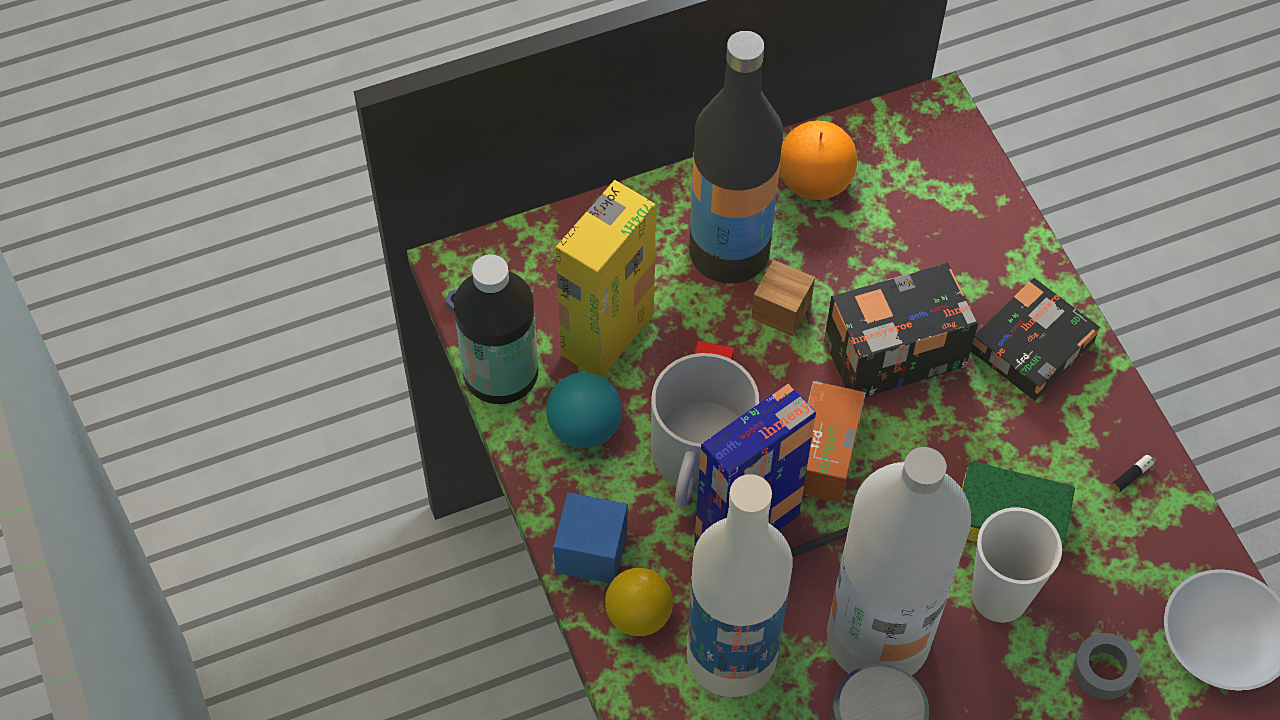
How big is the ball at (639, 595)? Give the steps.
Actual size ≈ 5.5 cm
Edges: (639, 568), (639, 635)
Apparent size = 635 - 568 = 67 px
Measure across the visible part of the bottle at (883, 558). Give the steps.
Actual size ≈ 8.5 cm
Edges: (844, 550), (954, 575)
Apparent size = √((954 - 844)² + (575 - 550)²) = 113 px
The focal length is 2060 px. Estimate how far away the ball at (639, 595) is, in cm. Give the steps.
Depth = focal length · actual size / apparent size = 2060 · 5.5 / 67 = 169.1 cm
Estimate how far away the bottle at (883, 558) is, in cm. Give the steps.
Depth = focal length · actual size / apparent size = 2060 · 8.5 / 113 = 155.0 cm
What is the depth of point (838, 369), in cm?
186.2
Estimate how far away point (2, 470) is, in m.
1.288
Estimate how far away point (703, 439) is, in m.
1.825
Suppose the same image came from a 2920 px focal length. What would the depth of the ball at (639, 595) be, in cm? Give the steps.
Depth = focal length · actual size / apparent size = 2920 · 5.5 / 67 = 239.7 cm
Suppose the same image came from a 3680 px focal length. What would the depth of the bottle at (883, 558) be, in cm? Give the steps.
Depth = focal length · actual size / apparent size = 3680 · 8.5 / 113 = 276.8 cm
